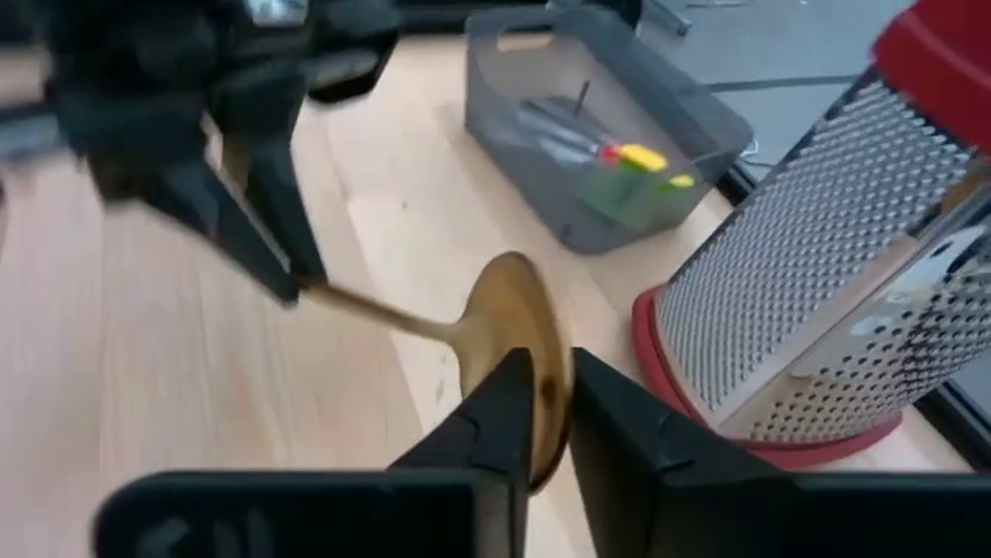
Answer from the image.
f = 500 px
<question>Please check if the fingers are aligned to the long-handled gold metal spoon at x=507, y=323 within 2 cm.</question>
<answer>yes</answer>
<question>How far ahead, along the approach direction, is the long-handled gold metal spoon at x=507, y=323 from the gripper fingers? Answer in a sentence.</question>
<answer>The long-handled gold metal spoon at x=507, y=323 lies ahead of the gripper tips, along the gripper axis, by 0.8 in.</answer>
